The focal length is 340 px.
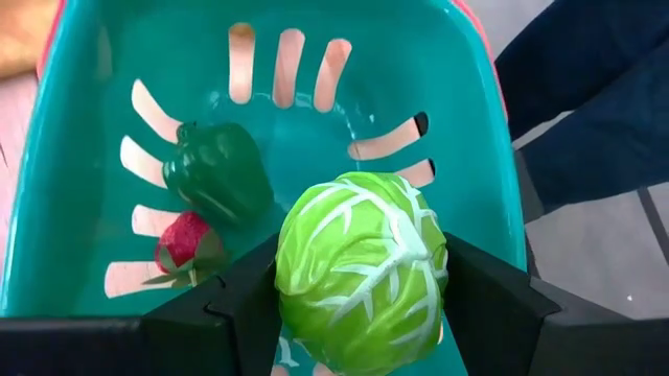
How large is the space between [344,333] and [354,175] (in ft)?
0.123

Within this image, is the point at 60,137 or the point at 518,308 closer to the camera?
the point at 518,308

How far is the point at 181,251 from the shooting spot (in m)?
0.161

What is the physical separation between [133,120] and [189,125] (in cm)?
4.4

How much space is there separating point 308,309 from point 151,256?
0.403ft

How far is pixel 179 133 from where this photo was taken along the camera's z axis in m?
0.186

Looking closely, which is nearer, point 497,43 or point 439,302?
point 439,302

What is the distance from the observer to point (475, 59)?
5.75 inches

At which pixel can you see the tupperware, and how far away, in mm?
[84, 125], 109 mm

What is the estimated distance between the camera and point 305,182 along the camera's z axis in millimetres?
217

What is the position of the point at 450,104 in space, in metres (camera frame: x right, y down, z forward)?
(0.055, -0.042, 0.163)

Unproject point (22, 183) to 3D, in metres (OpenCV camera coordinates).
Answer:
(-0.084, -0.002, 0.090)

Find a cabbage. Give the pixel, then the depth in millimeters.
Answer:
(361, 274), 65 millimeters

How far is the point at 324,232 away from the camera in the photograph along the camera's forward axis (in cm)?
7.1

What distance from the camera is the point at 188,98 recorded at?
0.191 m

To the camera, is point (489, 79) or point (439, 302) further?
point (489, 79)

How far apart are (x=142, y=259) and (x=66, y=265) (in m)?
0.052

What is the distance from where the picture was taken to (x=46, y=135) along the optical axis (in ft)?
0.308

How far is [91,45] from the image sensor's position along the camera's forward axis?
111mm
